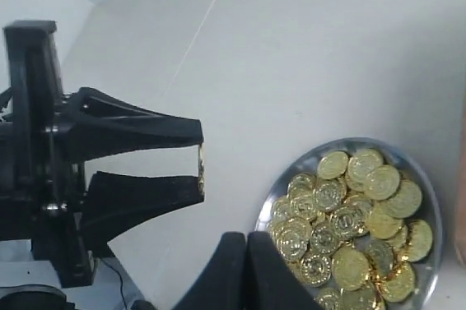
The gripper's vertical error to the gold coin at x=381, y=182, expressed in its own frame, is 8cm down.
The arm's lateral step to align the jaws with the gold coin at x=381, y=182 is 13cm to the right.
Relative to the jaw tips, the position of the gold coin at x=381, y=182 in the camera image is higher.
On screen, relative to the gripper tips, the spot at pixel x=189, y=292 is lower.
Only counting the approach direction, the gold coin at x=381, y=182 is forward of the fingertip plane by 23cm.
